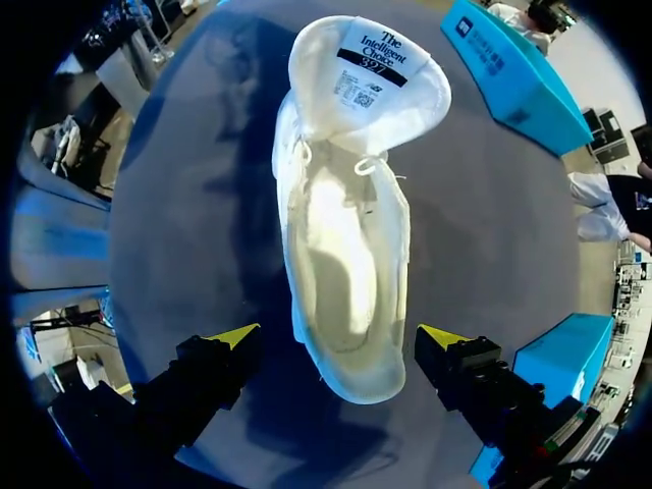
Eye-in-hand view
Estimate the distance from the camera to pixel 374,88. Use millimeters. 88
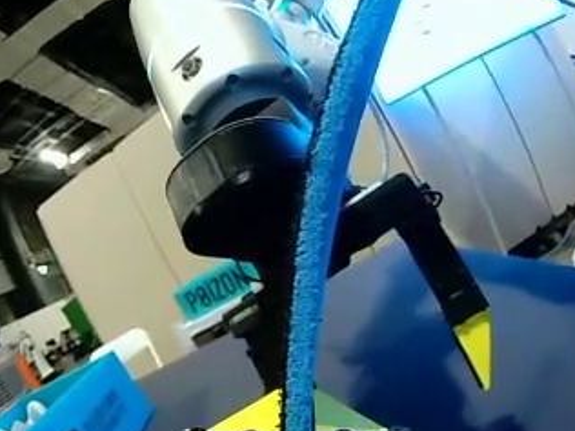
Estimate the distance from the camera to pixel 474,106. Use millimeters. 2042
